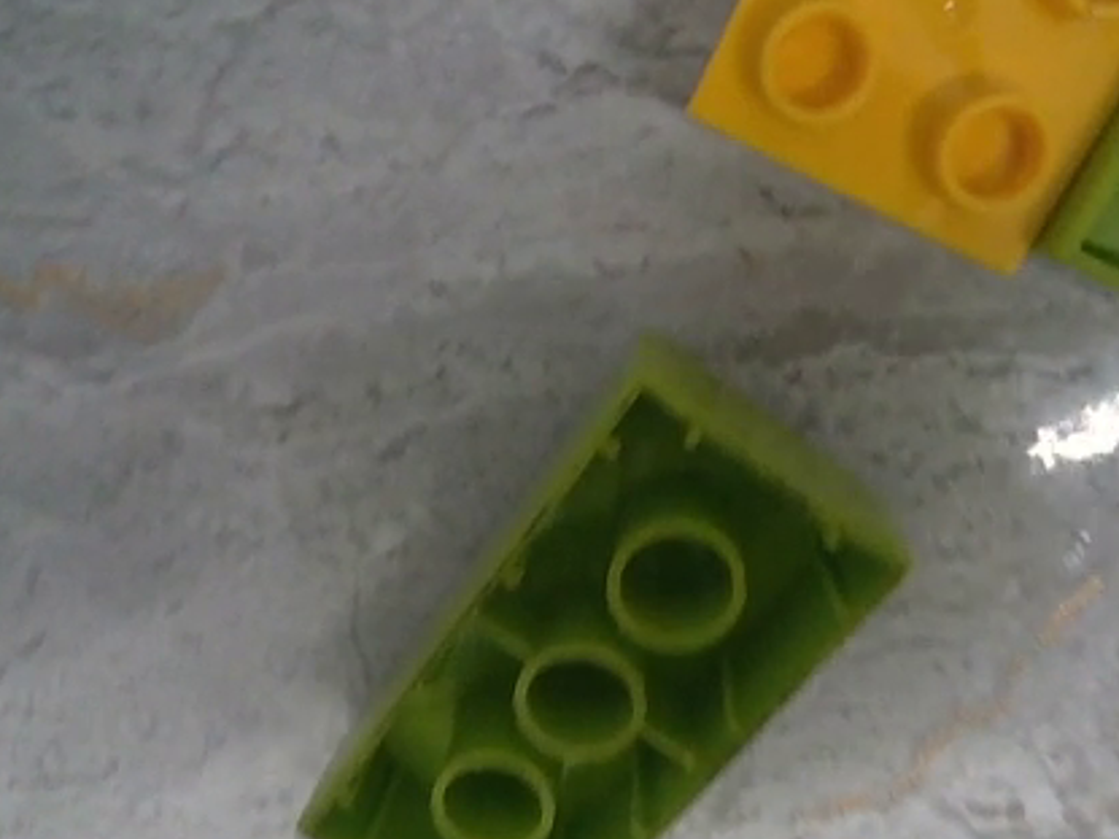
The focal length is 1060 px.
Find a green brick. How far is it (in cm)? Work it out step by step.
Location: (694, 557)
Opposite edges: (476, 580), (724, 762)
Apparent size = √((724 - 476)² + (762 - 580)²) = 308 px
Real size ≈ 3.1 cm
Distance from the camera = focal length × real size / apparent size = 1060 × 3.1 / 308 = 10.7 cm
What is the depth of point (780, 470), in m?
0.095
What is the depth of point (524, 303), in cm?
11.4
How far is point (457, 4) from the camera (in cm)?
10.4
